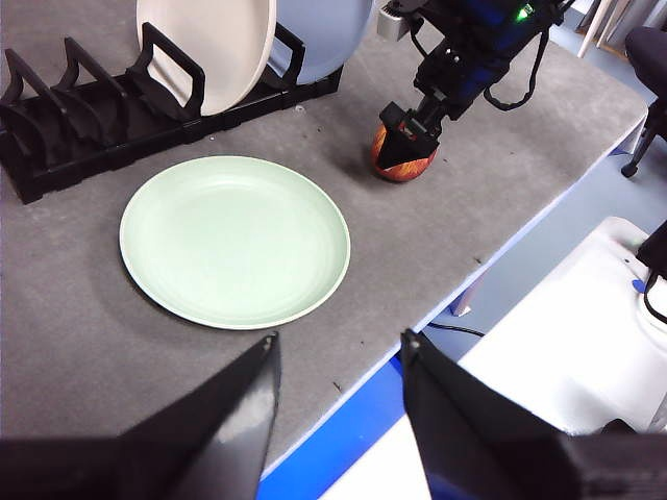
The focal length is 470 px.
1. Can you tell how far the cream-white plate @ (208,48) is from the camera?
Approximately 20.4 in.
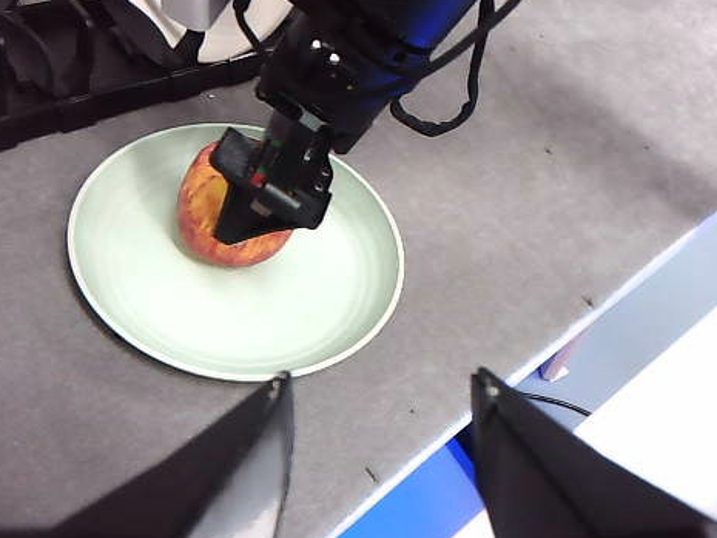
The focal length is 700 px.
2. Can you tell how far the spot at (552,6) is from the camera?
Approximately 30.1 in.
